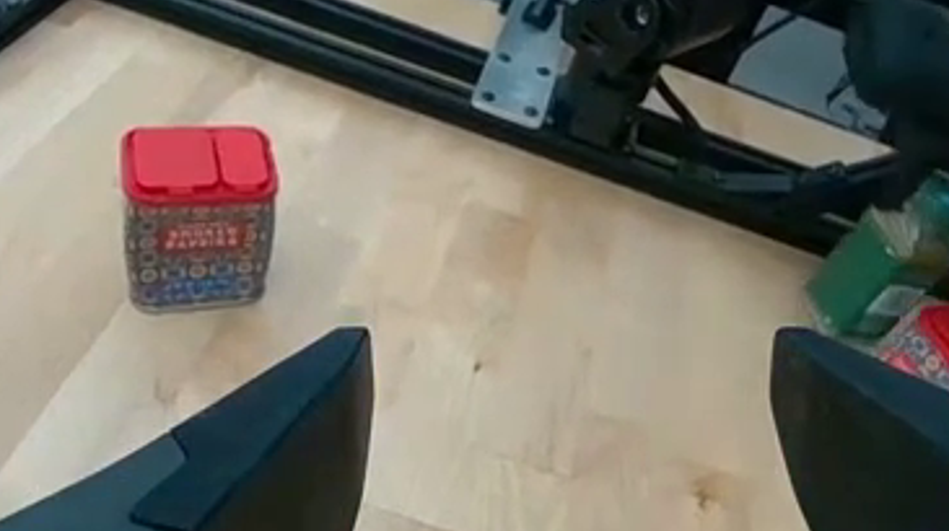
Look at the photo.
Prompt: Is the claim 'the lid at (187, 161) is not on the left side of the photo' correct?
Response: no

Prompt: Coming at the lid from the side opposite the green-lidded jar: is that the left or right in the camera image?
Response: left

Prompt: From the camera's view, does the green-lidded jar add to the count of things on the gripper's left side?
Response: no

Prompt: Plotting raw top-origin pixel (x, y) centers on a standard y-up chart, which point sits nearer the chart's top, the green-lidded jar or the lid?
Response: the green-lidded jar

